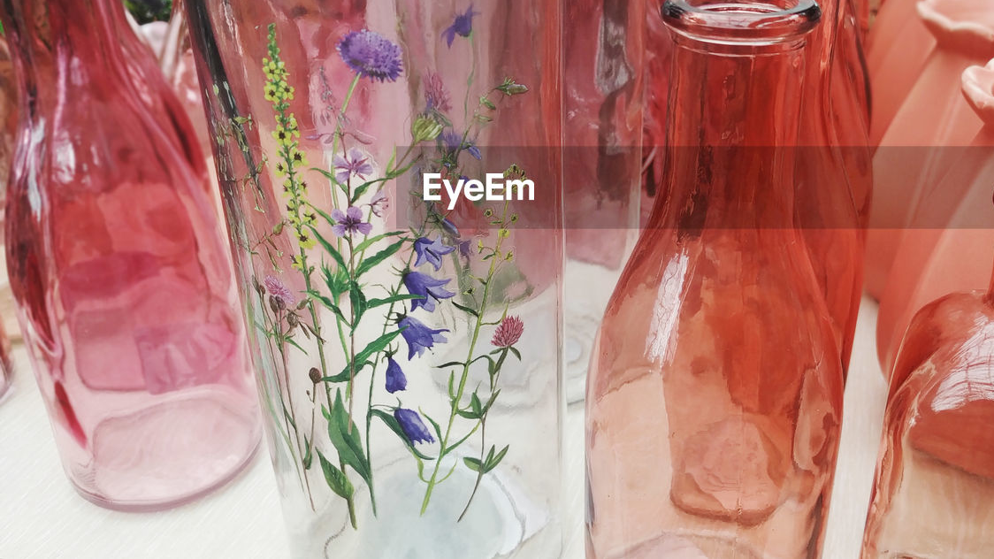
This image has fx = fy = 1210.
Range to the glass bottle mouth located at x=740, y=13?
roughly 0.364 meters

